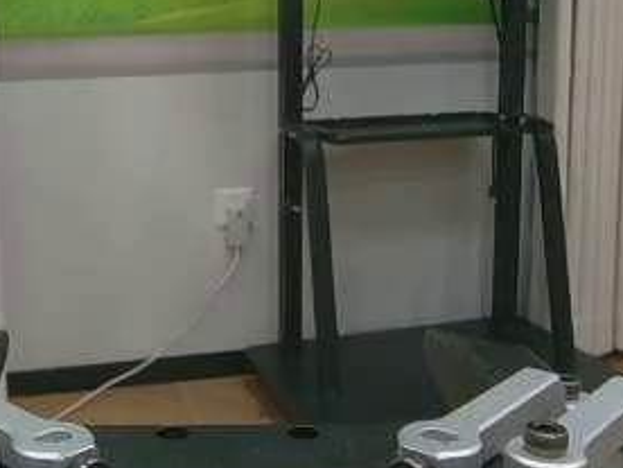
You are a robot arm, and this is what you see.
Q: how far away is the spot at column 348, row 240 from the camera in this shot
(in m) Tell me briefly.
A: Depth: 2.08 m.
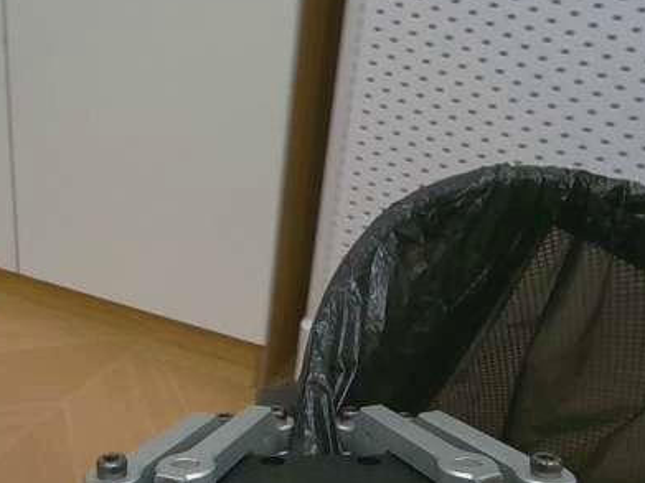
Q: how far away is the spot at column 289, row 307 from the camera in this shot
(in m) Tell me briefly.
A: Depth: 0.84 m.
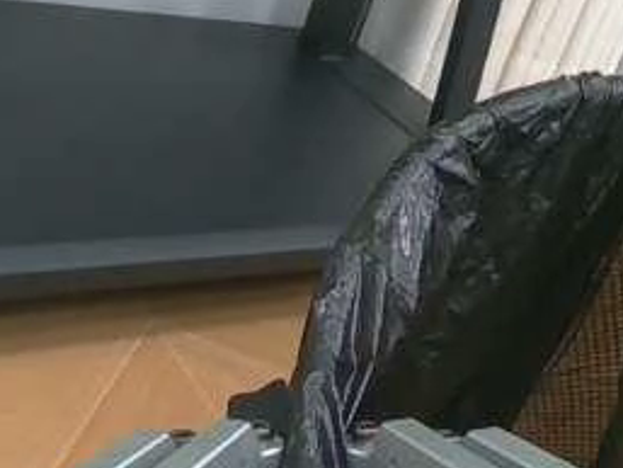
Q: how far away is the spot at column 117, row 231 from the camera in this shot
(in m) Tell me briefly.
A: Depth: 0.63 m.
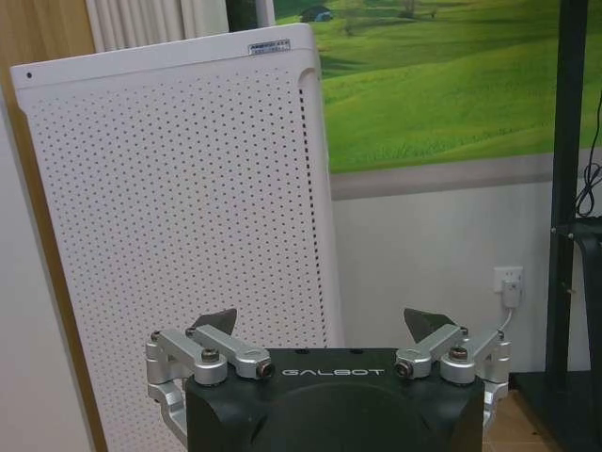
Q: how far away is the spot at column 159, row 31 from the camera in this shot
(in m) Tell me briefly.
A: Depth: 0.96 m.
